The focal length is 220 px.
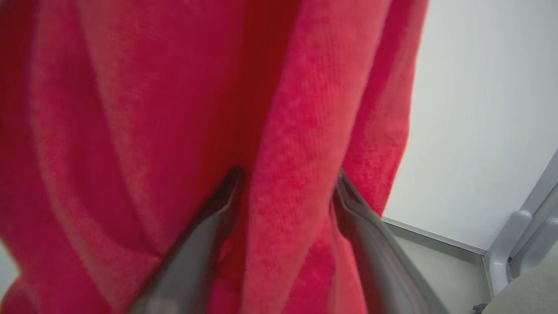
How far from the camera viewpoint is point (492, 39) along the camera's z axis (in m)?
0.408

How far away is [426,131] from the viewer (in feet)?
1.760

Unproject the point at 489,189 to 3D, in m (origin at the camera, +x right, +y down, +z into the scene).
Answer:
(0.524, 0.084, 0.512)

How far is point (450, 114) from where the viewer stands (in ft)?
1.631

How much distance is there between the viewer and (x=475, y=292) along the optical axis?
0.539 metres

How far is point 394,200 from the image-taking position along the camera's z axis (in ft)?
2.130

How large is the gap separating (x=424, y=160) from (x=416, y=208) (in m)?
0.158

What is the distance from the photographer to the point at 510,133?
0.451m

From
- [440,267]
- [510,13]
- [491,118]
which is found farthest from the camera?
[440,267]

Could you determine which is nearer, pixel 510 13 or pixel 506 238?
pixel 510 13

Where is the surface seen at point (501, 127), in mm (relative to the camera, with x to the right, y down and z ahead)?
(496, -63, 456)

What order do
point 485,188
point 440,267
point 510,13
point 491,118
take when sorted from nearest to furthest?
1. point 510,13
2. point 491,118
3. point 485,188
4. point 440,267

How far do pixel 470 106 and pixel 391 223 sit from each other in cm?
40.3

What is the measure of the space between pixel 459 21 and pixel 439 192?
16.36 inches

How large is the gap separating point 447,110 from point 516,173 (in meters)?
0.213

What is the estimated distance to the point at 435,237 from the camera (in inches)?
24.79

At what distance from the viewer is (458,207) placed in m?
0.566

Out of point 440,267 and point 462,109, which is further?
point 440,267

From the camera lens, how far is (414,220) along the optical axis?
2.116 ft

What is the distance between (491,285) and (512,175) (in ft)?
0.909

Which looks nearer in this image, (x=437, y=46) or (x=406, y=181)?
(x=437, y=46)

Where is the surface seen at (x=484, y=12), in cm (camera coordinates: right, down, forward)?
(40.8, -28.5, 39.8)
